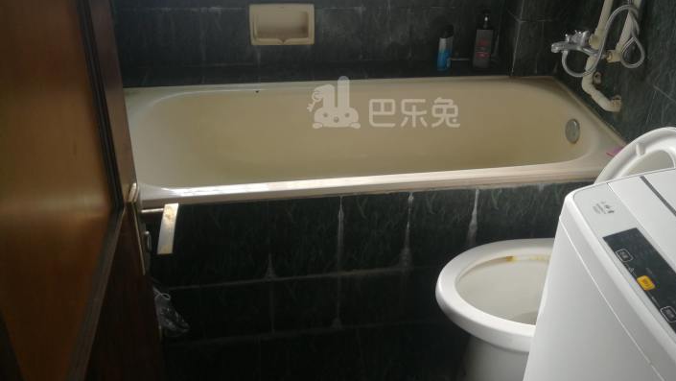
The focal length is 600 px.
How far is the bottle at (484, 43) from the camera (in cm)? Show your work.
Endpoints: (488, 11), (480, 68)
Physical size ≈ 23.1 cm
Size in pixels = √((488 - 480)² + (68 - 11)²) = 58 px
Distance from the camera = focal length × physical size / size in pixels = 600 × 23.1 / 58 = 239.0 cm
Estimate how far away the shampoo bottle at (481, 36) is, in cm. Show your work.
Endpoints: (487, 11), (480, 69)
Physical size ≈ 23.1 cm
Size in pixels = √((487 - 480)² + (69 - 11)²) = 58 px
Distance from the camera = focal length × physical size / size in pixels = 600 × 23.1 / 58 = 239.0 cm
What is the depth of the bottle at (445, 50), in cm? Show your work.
Endpoints: (447, 24), (442, 71)
Physical size ≈ 18.5 cm
Size in pixels = √((447 - 442)² + (71 - 24)²) = 47 px
Distance from the camera = focal length × physical size / size in pixels = 600 × 18.5 / 47 = 236.2 cm
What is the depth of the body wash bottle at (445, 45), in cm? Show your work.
Endpoints: (447, 24), (442, 71)
Physical size ≈ 18.5 cm
Size in pixels = √((447 - 442)² + (71 - 24)²) = 47 px
Distance from the camera = focal length × physical size / size in pixels = 600 × 18.5 / 47 = 236.2 cm
